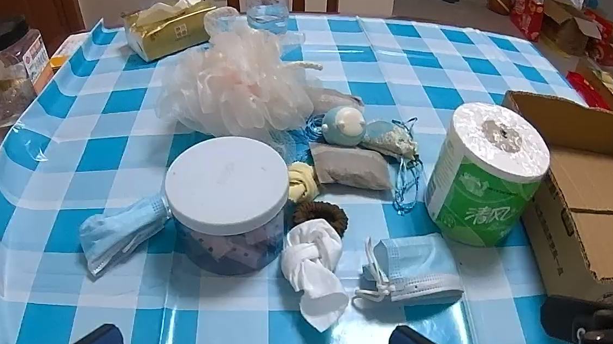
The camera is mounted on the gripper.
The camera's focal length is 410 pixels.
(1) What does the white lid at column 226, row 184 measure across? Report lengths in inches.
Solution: ~3.8 inches
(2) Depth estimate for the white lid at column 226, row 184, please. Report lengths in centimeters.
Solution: ~31.5 centimeters
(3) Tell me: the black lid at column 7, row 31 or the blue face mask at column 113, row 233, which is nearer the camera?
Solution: the blue face mask
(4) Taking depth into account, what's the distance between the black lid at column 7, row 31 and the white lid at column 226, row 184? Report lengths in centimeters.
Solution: ~38.1 centimeters
